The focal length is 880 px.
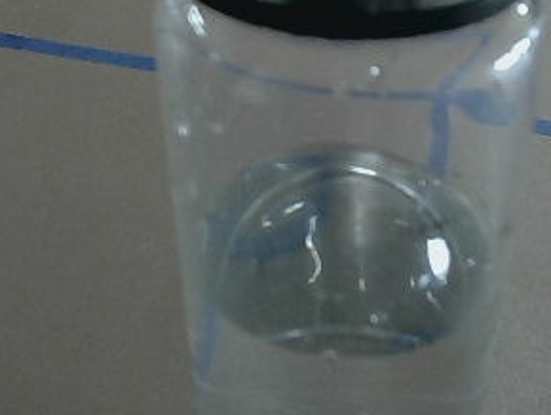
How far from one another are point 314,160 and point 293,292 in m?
0.02

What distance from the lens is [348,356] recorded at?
0.15 m

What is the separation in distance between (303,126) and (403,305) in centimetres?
3.7

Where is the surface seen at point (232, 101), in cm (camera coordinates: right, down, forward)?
(-0.7, -1.6, 13.5)

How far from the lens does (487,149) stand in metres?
0.16

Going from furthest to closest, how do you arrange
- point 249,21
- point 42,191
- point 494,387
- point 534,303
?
point 42,191
point 534,303
point 494,387
point 249,21

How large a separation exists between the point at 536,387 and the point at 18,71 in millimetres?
246

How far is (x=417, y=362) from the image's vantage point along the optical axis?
0.16m

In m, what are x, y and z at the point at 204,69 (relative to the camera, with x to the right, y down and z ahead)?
(-0.011, -0.021, 0.134)

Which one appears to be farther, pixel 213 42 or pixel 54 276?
pixel 54 276

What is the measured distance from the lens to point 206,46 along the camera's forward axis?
0.432 ft

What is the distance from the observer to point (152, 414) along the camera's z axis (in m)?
0.25

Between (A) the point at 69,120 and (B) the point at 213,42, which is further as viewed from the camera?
(A) the point at 69,120

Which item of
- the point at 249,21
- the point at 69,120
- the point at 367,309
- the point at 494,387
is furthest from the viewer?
the point at 69,120

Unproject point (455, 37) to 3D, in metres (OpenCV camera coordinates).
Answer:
(0.028, -0.027, 0.134)

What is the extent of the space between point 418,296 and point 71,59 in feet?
0.88

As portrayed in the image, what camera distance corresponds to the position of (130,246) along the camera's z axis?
29.7 centimetres

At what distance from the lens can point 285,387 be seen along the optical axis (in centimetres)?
16.0

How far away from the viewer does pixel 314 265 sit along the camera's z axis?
0.473 ft

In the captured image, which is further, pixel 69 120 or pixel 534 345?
pixel 69 120

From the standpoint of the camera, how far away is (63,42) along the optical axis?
1.288 feet

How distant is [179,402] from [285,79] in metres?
0.14

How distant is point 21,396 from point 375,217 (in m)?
0.15
